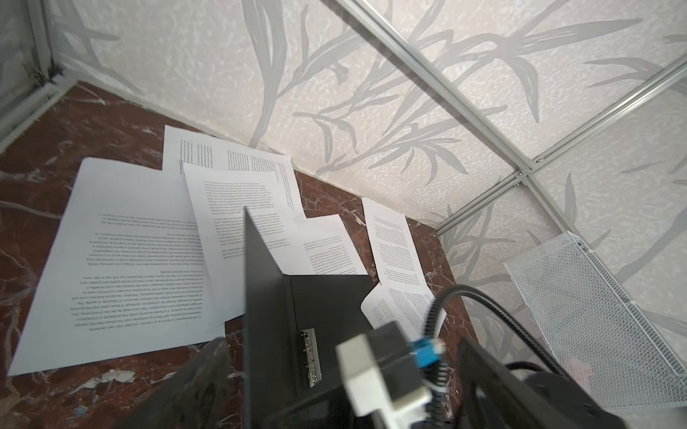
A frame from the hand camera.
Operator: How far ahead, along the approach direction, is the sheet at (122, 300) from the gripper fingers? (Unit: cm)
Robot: 18.8
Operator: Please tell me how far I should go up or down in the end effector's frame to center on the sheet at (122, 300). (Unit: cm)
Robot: 15.9 down
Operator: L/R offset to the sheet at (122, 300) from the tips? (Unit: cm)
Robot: 29.8 to the left
